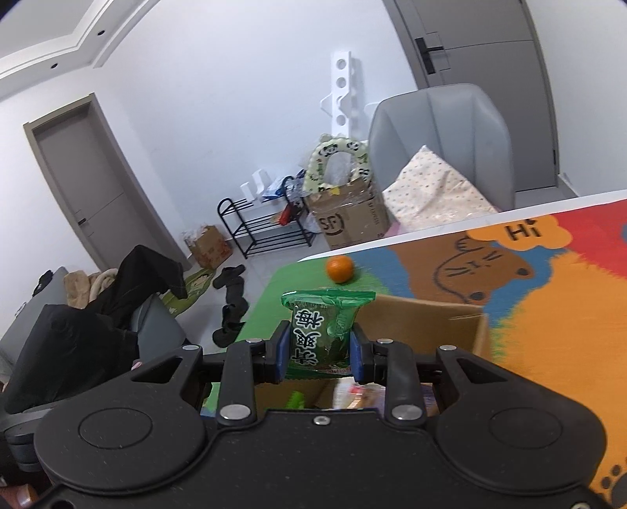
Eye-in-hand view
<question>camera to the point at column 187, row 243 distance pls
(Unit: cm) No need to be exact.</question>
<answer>247 centimeters</answer>
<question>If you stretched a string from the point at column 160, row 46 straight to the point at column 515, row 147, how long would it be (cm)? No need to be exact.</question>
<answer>265 centimeters</answer>
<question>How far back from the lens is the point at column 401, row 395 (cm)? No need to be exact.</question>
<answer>7 centimeters</answer>
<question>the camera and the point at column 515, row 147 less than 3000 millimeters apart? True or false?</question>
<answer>True</answer>
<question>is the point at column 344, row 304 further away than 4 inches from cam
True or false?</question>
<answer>True</answer>
